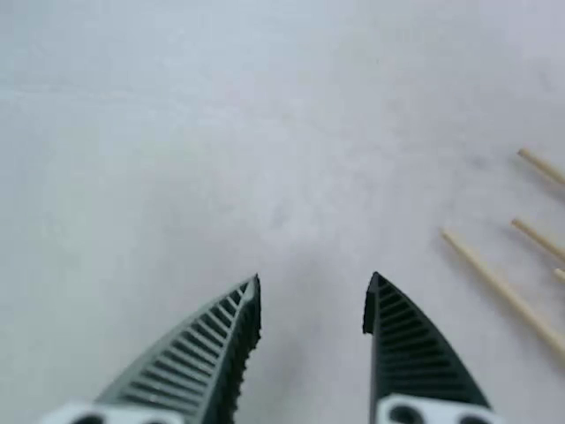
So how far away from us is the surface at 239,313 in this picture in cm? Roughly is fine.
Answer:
11
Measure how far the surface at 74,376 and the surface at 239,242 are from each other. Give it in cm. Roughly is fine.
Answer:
9
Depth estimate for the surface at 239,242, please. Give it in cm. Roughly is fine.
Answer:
17
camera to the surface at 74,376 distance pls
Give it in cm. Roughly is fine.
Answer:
16
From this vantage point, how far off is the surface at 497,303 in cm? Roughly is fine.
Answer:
14
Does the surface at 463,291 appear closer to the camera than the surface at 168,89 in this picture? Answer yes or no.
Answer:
Yes.
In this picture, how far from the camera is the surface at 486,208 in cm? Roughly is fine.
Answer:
15
